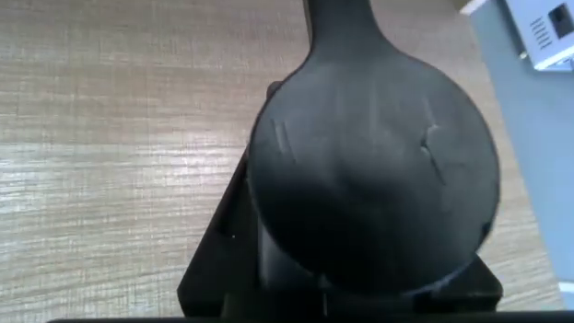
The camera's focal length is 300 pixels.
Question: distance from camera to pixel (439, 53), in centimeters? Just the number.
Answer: 27.0

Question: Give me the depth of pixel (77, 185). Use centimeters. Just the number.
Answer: 15.2

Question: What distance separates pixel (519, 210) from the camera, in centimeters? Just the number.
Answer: 25.1

